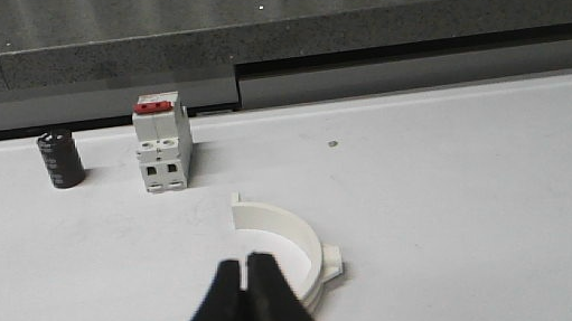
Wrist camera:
(1) Before I do anything, I need to know how wide the black cylinder at column 57, row 145 is. (in centimetres)
Solution: 2.8cm
(2) Along whichever side is longest, how long is the black cylinder at column 57, row 145 in centimetres?
Solution: 5.2cm
(3) Checking: how far is the red switch at column 157, row 106 from my camera right now in centimetres?
Solution: 45.6cm
(4) Compute the norm of the vector from the red switch at column 157, row 106 to the black cylinder at column 57, row 145. (in centimetres)
Solution: 9.8cm
(5) Could you estimate how far the black cylinder at column 57, row 145 is from the camera in centimetres?
Solution: 47.9cm
